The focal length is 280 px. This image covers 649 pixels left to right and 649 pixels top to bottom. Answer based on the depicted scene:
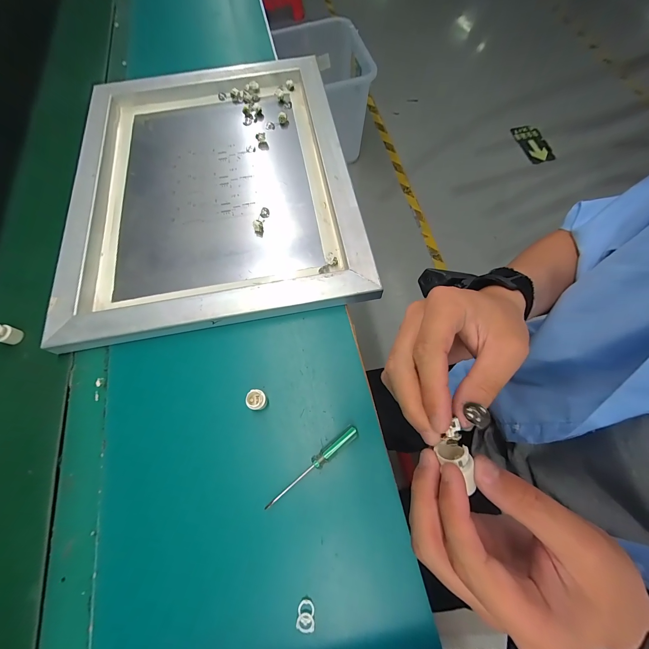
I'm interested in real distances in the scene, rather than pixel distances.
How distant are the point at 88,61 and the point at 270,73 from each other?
1.544 ft

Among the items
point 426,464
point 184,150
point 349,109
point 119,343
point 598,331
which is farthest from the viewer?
point 349,109

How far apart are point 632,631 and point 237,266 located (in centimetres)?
45.5

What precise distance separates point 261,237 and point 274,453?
0.978ft

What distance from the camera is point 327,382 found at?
0.337 metres

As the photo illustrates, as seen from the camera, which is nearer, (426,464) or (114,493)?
(426,464)

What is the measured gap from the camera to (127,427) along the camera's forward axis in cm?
32.7

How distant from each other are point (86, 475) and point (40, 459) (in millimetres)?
66

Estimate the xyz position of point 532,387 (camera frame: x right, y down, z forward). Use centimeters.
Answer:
(24.6, 7.4, 33.4)

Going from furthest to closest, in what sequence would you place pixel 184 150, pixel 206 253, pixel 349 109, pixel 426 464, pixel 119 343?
pixel 349 109 > pixel 184 150 > pixel 206 253 > pixel 119 343 > pixel 426 464

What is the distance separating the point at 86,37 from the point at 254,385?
0.979m

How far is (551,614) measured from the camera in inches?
5.19

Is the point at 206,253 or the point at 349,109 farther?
the point at 349,109

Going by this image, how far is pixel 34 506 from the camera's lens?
30.6 cm

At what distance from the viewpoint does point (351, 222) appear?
0.392 m

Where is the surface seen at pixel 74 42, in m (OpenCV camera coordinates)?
(-0.611, -0.690, 0.693)

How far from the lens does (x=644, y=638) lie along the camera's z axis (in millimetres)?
151

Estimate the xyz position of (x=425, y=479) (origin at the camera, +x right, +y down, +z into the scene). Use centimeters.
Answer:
(5.9, 9.0, 16.5)

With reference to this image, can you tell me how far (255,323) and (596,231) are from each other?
1.278 ft

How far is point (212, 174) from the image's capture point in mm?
466

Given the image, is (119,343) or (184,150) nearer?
(119,343)

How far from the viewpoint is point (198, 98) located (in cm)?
54.4

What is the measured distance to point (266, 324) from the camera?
36.5 centimetres
